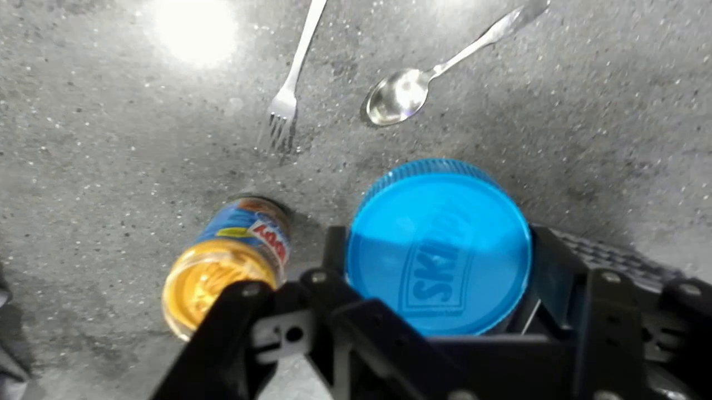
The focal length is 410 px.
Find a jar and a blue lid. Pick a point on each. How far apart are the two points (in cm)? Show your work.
Jar: at (230, 250), depth ≈ 26.3 cm
Blue lid: at (439, 246), depth ≈ 15.3 cm
Difference across the image ≈ 11.4 cm
Depth difference = 26.3 - 15.3 = 11.0 cm
Straight-line distance = sqrt(difference across the image^2 + depth difference^2) = sqrt(11.4^2 + 11.0^2) = 15.8 cm
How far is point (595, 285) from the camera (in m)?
0.115
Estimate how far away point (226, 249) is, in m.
0.262
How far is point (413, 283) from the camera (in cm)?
15.8
